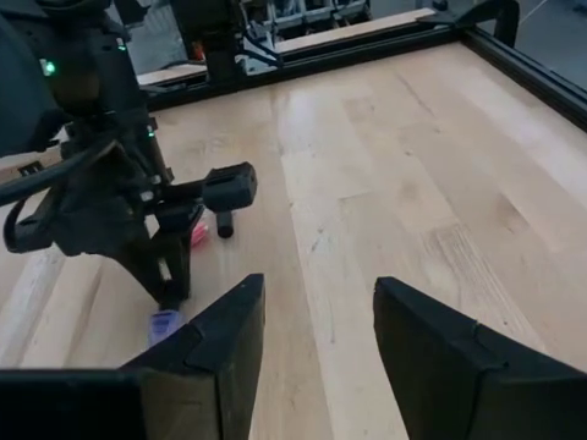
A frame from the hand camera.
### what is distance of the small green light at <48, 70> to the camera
0.187 m

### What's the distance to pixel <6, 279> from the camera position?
0.386 m

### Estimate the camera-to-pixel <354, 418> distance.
0.237 m

